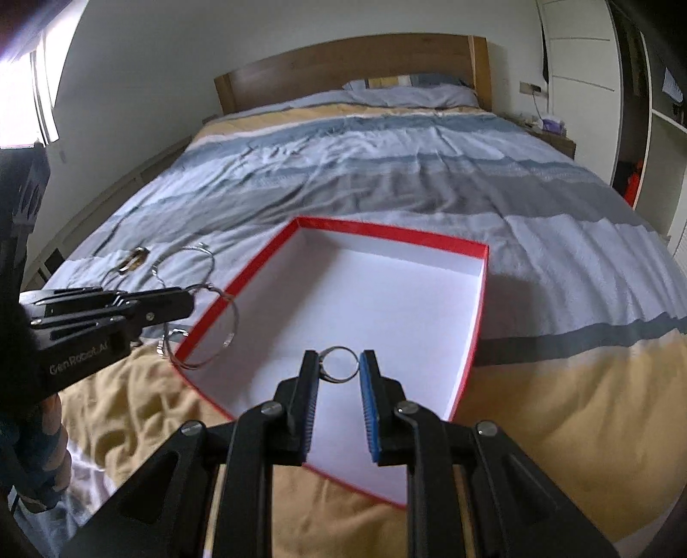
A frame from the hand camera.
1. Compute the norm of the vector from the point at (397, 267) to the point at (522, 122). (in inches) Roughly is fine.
approx. 70 in
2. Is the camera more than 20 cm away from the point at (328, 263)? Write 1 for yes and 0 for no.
1
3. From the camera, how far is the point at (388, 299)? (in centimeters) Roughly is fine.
approx. 23 cm
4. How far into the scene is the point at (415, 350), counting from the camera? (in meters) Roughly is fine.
approx. 0.19 m
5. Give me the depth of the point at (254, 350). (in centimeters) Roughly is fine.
approx. 22 cm
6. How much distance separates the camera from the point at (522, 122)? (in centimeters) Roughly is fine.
approx. 113 cm
